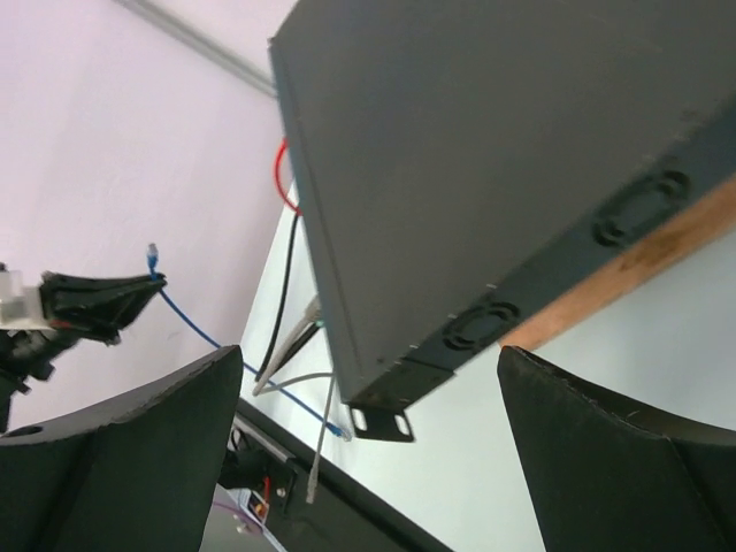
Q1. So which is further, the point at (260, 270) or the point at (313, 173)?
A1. The point at (260, 270), it's more distant.

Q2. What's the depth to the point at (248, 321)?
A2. It's about 0.998 metres away.

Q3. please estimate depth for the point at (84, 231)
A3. Depth: 0.842 metres.

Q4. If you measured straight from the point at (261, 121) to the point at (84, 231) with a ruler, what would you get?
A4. 0.449 metres

